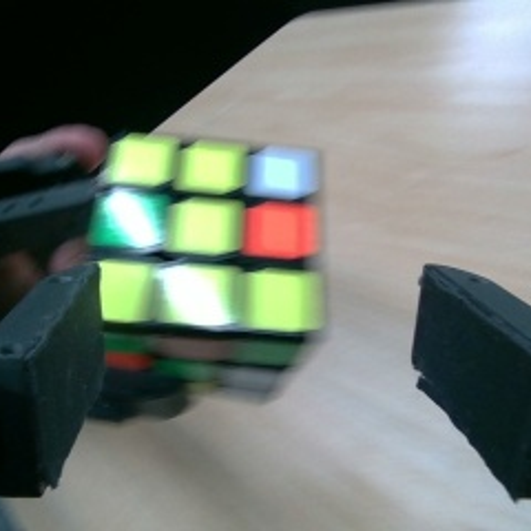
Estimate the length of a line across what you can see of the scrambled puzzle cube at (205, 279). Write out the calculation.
Real span ≈ 8.1 cm
Edge pixels: (198, 390), (216, 141)
Span in the image = √((216 − 198)² + (390 − 141)²) = 250 px
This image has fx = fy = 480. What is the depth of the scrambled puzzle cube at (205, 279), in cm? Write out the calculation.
Depth = focal length × real span / span in the image = 480 × 8.1 / 250 = 15.6 cm
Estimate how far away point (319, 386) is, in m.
0.238
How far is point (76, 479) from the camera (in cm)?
25.5
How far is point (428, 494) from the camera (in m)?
0.186
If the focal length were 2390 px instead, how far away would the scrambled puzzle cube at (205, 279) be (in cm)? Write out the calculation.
Depth = focal length × real span / span in the image = 2390 × 8.1 / 250 = 77.4 cm
